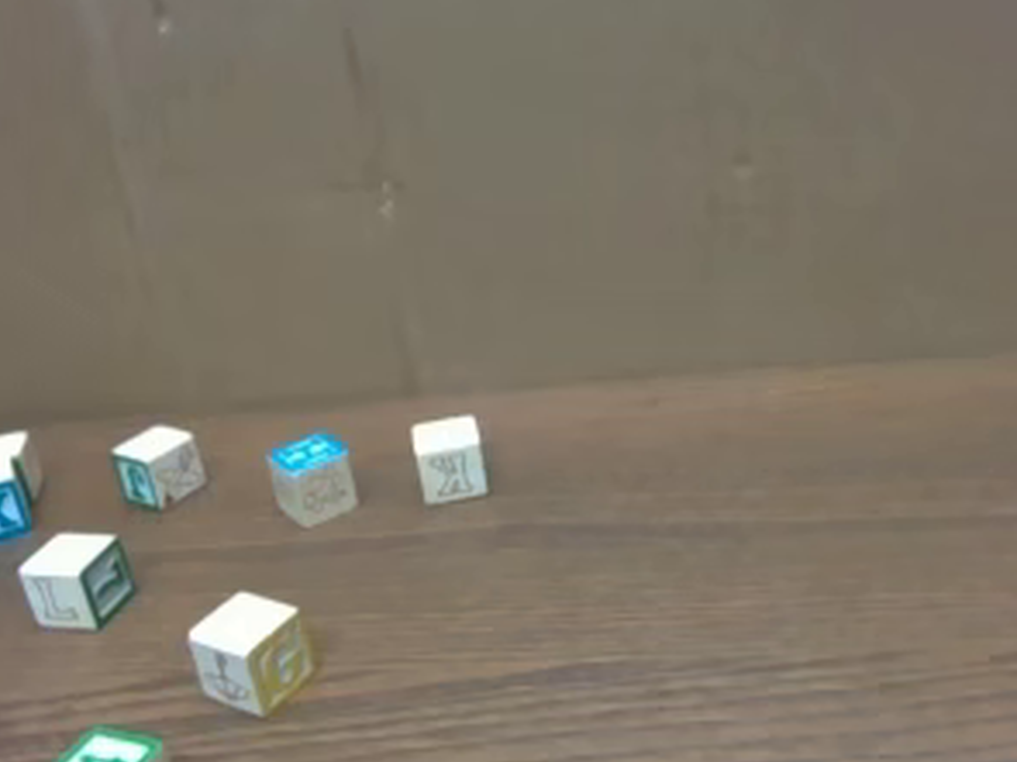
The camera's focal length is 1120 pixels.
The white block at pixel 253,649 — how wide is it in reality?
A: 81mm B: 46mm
B

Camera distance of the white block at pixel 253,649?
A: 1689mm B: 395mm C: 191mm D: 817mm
B

